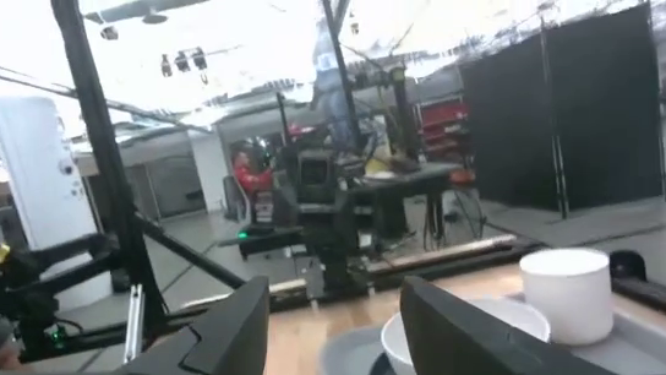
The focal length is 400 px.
The end effector reaches the cup with its fingertips after moving 0.284 metres to the right, 0.166 metres down and 0.274 metres forward.
